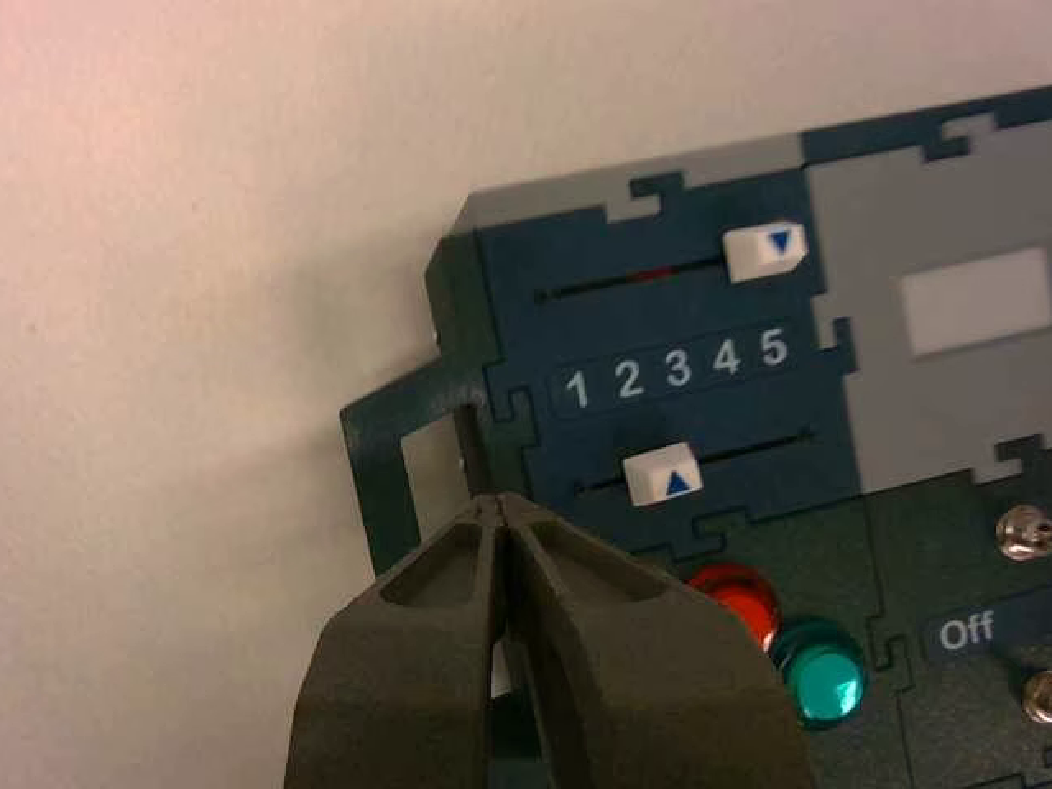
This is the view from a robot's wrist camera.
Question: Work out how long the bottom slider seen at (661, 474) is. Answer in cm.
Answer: 2

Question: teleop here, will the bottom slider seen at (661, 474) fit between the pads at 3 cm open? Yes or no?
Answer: yes

